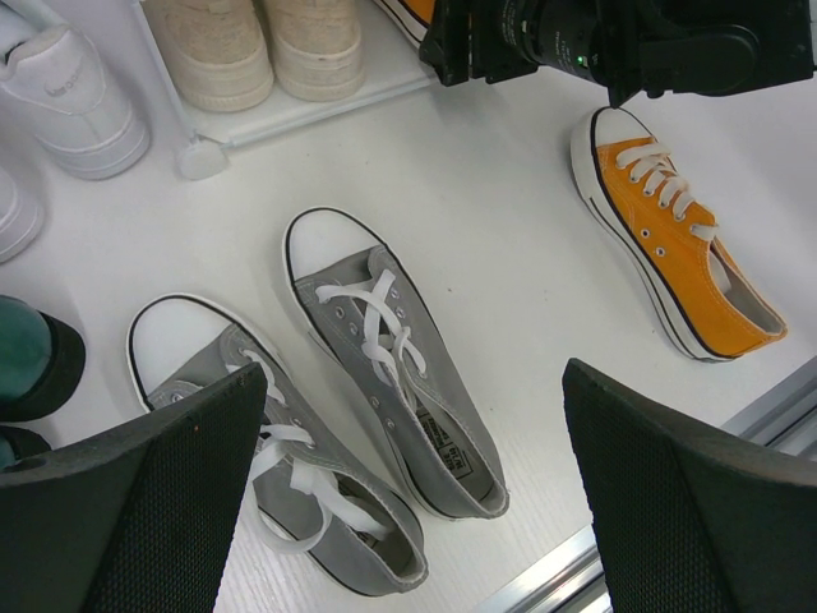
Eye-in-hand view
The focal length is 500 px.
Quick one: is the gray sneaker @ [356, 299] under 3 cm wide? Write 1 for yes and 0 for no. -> 0
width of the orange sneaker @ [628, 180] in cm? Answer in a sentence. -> Side to side, the width of the orange sneaker @ [628, 180] is about 7.0 cm.
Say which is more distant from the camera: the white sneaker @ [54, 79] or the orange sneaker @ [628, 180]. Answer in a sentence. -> From the camera's viewpoint, the farther of the white sneaker @ [54, 79] and the orange sneaker @ [628, 180] is the orange sneaker.
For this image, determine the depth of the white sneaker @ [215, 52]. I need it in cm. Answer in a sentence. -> The estimated depth of the white sneaker @ [215, 52] from the camera is 37.8 cm.
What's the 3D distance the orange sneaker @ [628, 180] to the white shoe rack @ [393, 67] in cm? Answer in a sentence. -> The 3D distance between the orange sneaker @ [628, 180] and the white shoe rack @ [393, 67] comes to 23.6 cm.
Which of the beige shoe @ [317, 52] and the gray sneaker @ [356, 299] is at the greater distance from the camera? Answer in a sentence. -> Comparing the beige shoe @ [317, 52] with the gray sneaker @ [356, 299], the object at greater depth is the beige shoe.
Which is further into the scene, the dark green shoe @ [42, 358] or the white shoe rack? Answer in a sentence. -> Between the dark green shoe @ [42, 358] and the white shoe rack, the one lying at greater depth is the white shoe rack.
